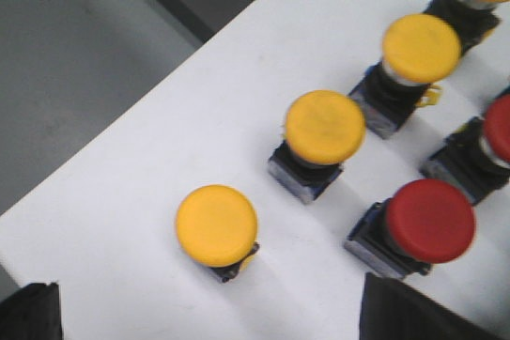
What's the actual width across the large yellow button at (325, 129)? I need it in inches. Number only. 1.5
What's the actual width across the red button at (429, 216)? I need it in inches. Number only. 1.5
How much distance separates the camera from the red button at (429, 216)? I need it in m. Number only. 0.207
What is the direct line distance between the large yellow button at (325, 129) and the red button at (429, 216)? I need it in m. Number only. 0.061
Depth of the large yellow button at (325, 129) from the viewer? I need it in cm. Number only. 21.9
